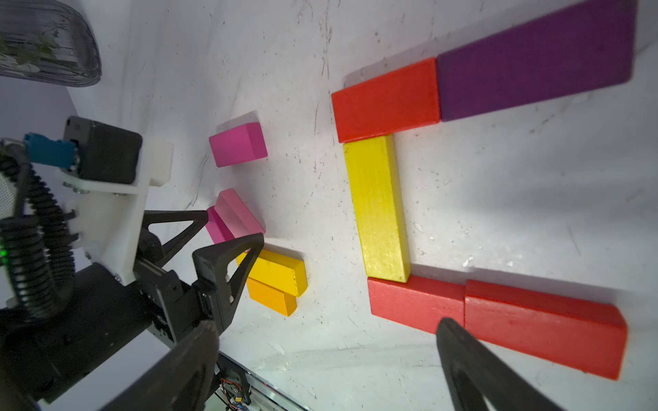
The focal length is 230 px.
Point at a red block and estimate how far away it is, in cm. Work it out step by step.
Position in the image: (386, 101)
Opposite edges: (334, 113), (438, 89)
Size in the image = √((438 - 334)² + (113 - 89)²) = 107 px
Physical size ≈ 5.8 cm
Depth = focal length × physical size / size in the image = 230 × 5.8 / 107 = 12.5 cm
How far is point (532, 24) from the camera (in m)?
0.088
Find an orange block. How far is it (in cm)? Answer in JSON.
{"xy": [271, 297], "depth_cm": 24.6}
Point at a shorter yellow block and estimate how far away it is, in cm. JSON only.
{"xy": [281, 269], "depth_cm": 22.2}
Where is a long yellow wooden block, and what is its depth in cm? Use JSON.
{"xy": [377, 210], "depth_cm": 14.7}
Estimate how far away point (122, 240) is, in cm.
15.2
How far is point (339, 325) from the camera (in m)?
0.222
